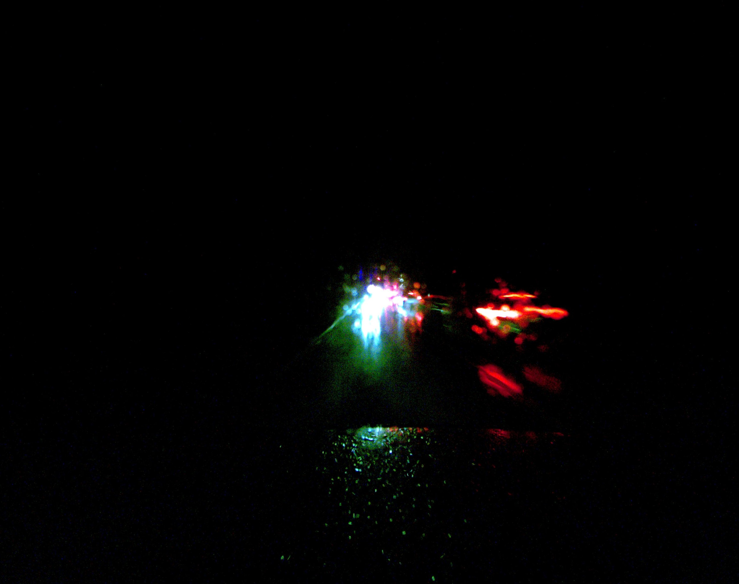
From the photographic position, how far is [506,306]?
19.8 ft

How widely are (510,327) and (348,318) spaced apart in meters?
11.2

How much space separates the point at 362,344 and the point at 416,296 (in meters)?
15.3

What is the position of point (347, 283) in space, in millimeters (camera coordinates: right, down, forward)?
(-4948, -2433, 55821)

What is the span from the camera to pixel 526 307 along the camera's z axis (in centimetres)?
601

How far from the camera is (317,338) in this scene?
901 cm

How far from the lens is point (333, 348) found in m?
7.58

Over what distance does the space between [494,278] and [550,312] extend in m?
53.1

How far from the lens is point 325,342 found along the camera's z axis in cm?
885

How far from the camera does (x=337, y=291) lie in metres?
38.1

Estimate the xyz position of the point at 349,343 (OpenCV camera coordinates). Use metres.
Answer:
(-0.70, 1.57, 8.40)

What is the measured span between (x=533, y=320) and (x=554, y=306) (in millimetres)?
623

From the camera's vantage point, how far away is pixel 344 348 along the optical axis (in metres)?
7.86

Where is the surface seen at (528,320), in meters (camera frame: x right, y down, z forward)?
(3.49, 0.58, 5.76)

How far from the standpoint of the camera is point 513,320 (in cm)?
607

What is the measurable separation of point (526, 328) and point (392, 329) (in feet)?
18.3

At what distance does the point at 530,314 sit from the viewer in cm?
589
